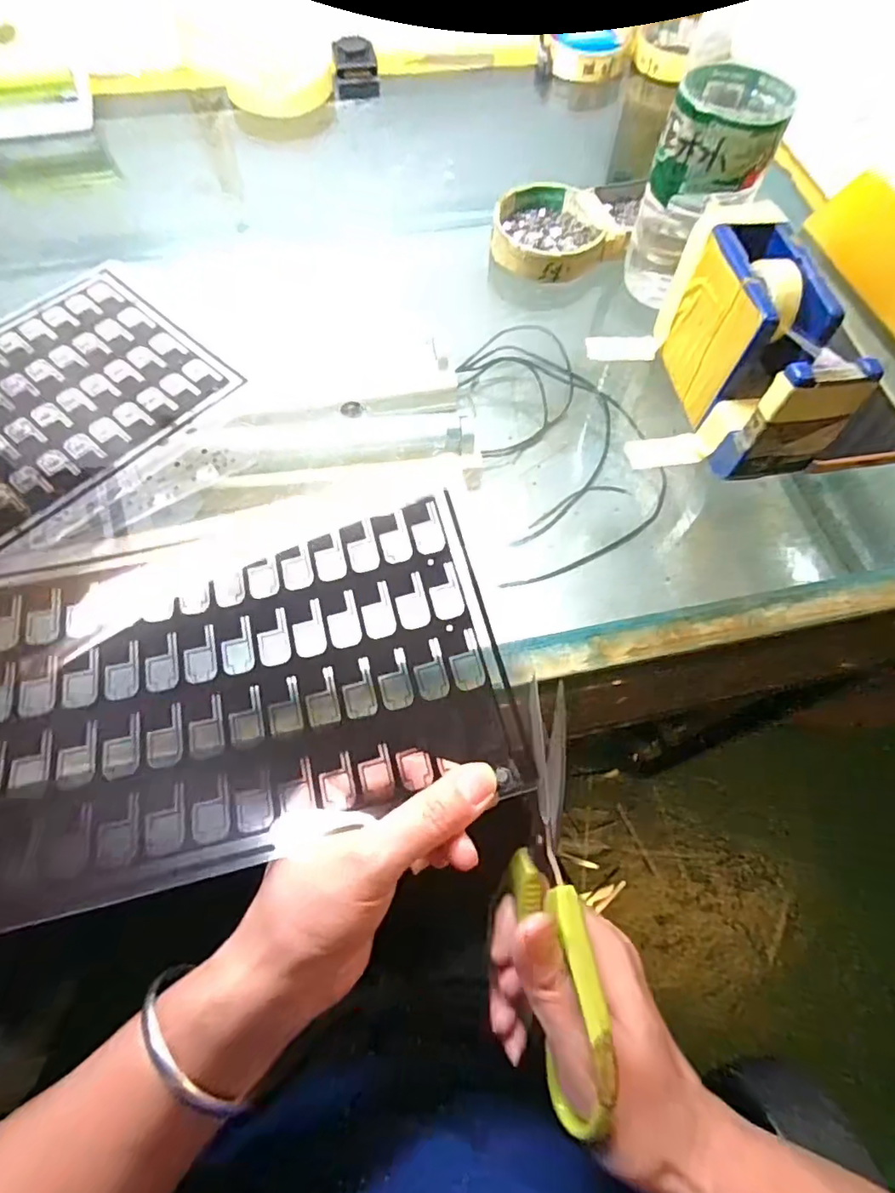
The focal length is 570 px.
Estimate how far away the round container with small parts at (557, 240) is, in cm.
41.2
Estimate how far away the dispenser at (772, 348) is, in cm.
31.4
